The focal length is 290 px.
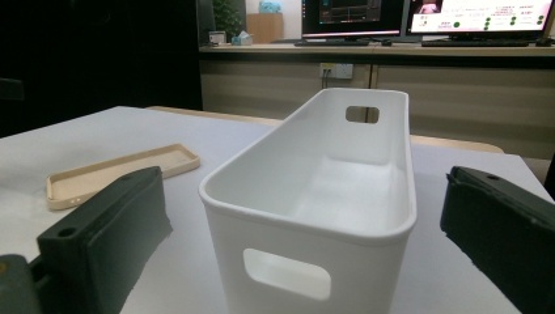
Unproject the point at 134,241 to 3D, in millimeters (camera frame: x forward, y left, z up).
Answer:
(72, 36, -22)

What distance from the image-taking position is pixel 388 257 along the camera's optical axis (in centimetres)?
10.6

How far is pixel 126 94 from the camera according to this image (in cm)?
161.4

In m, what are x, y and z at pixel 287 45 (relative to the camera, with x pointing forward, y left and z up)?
(1.738, -0.063, 0.680)

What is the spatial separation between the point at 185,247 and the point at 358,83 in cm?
143.0

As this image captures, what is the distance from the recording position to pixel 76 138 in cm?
50.1

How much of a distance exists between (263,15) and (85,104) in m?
3.535

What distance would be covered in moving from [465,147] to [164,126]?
531 millimetres

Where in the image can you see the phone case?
(118, 173)

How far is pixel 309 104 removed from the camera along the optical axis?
290 millimetres

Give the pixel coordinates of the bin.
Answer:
(314, 216)

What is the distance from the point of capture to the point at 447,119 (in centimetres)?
140.7

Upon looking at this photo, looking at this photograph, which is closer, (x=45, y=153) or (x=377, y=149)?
(x=377, y=149)

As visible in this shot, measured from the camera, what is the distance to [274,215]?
0.115m

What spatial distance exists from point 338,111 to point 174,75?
4.407 ft

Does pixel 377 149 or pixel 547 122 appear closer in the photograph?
pixel 377 149

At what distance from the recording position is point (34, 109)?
4.069ft

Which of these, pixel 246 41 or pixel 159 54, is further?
pixel 246 41

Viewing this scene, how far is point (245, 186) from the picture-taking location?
0.182 metres
